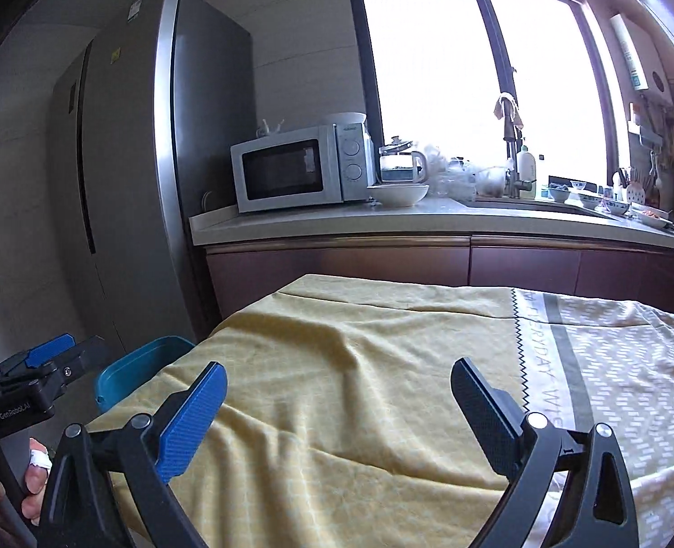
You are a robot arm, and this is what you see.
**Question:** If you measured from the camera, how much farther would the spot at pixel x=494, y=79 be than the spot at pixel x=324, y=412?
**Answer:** 0.713 meters.

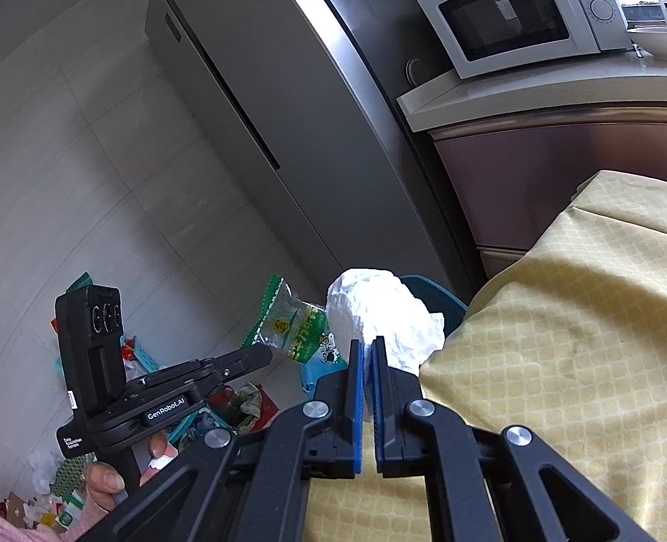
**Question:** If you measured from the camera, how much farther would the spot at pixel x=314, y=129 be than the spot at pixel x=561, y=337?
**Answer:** 0.541 meters.

